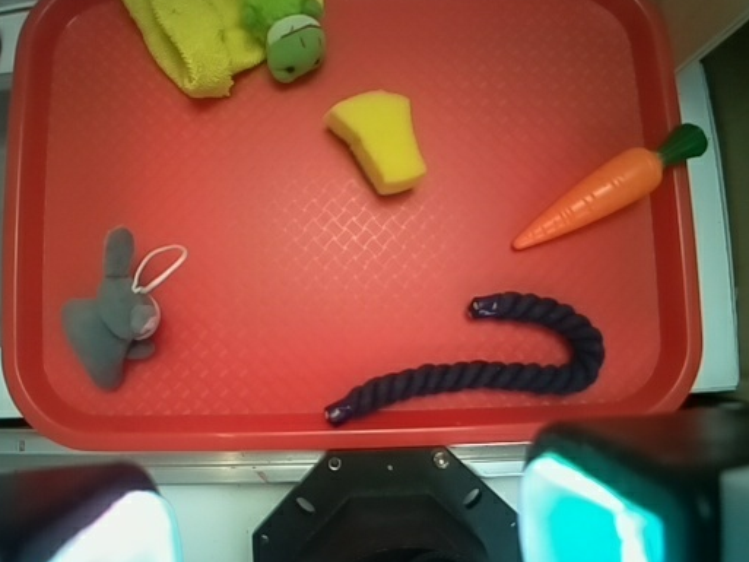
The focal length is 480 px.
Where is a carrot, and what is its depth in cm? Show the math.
Position in the image: (596, 194)
Opposite edges: (513, 247), (703, 133)
Apparent size = √((703 − 513)² + (247 − 133)²) = 222 px
Actual size ≈ 13.9 cm
Distance from the camera = focal length × actual size ÷ apparent size = 480 × 13.9 ÷ 222 = 30.1 cm
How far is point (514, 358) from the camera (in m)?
0.296
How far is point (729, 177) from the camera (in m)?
0.309
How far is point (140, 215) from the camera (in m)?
0.300
